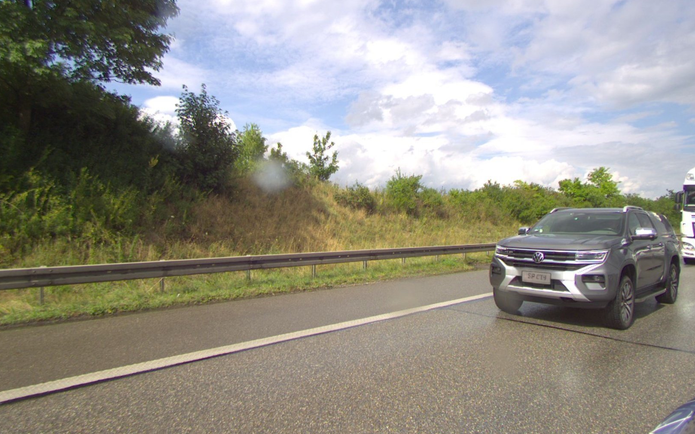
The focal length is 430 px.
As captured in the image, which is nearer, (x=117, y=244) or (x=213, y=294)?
(x=213, y=294)

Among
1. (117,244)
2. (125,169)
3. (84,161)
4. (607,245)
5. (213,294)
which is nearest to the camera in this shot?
(607,245)

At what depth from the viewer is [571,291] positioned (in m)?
6.30

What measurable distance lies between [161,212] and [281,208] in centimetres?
606

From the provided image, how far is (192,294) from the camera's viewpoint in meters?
7.96

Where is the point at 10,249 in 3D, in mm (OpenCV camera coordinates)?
(-7544, 694, 9065)

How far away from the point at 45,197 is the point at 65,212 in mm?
617

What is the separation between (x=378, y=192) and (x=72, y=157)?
17515mm

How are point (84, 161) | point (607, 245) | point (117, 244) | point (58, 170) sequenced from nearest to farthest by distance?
point (607, 245)
point (117, 244)
point (58, 170)
point (84, 161)

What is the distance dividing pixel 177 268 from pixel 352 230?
12.9 m

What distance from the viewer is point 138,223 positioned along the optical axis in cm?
1183

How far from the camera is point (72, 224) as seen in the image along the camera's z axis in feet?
33.4

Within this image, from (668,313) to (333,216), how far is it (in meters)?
14.0

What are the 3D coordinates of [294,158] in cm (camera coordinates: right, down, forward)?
(-299, -318, 2400)

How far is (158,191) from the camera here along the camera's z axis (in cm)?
1338

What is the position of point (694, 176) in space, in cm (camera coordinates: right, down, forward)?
(1367, -154, 1780)

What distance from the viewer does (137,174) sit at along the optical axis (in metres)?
13.2

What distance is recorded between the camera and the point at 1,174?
9.95 metres

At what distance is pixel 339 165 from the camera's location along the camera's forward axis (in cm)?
2688

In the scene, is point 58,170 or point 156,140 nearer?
point 58,170

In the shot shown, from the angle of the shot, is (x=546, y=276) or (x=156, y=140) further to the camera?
(x=156, y=140)

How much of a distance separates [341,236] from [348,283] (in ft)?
27.5

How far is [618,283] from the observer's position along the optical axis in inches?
247
